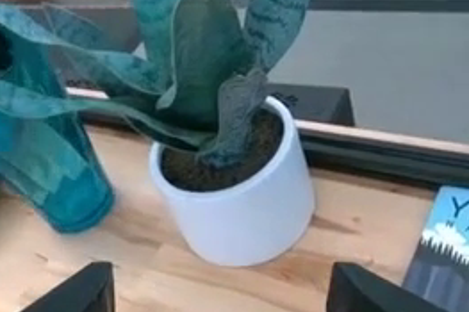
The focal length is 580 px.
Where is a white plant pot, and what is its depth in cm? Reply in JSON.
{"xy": [243, 223], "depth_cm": 36.6}
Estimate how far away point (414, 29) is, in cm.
188.9
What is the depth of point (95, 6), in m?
2.881
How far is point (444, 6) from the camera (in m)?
1.907
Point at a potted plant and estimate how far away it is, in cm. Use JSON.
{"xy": [230, 166], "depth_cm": 36.3}
